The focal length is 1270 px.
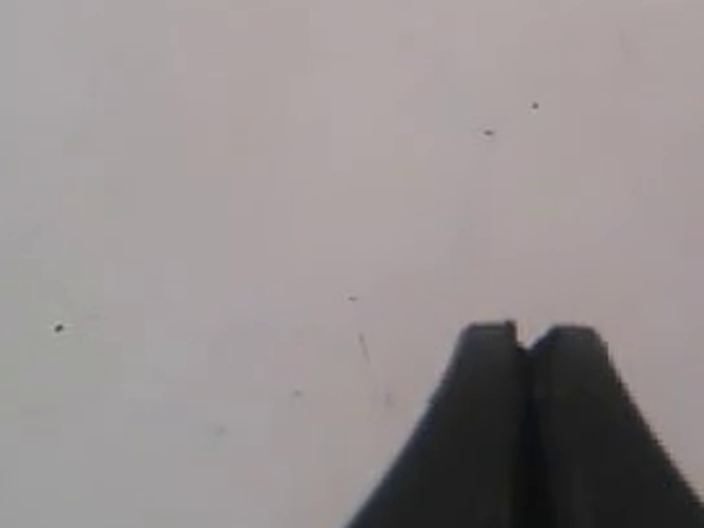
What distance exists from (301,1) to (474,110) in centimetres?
7.0

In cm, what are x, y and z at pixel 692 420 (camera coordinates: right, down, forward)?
(7.0, 3.2, 26.4)

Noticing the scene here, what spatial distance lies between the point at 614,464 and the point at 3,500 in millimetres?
203

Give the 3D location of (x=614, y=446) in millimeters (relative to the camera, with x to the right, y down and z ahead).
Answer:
(19, 13, 93)

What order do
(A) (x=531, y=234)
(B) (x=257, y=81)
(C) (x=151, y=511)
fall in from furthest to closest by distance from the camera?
1. (B) (x=257, y=81)
2. (A) (x=531, y=234)
3. (C) (x=151, y=511)

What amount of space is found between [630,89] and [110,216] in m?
0.14

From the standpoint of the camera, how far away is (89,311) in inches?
11.86

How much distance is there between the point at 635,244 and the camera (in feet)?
0.97

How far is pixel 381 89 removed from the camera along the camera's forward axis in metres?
0.34

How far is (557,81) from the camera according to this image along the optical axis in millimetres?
335

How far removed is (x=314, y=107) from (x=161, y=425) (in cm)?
9.8

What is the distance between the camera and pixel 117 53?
0.36 metres

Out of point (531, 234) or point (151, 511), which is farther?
point (531, 234)

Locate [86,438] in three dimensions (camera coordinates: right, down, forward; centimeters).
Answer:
(-5.3, 3.5, 27.9)

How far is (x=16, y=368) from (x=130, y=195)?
0.05 meters

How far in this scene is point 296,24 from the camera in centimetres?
36.1

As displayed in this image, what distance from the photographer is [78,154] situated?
33.5 centimetres

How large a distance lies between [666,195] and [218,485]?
12.3cm

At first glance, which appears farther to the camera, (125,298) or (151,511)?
(125,298)

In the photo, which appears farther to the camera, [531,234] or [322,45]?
[322,45]

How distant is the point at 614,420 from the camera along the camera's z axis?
0.319 ft

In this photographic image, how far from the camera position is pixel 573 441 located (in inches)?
3.70

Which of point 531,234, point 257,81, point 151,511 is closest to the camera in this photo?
point 151,511
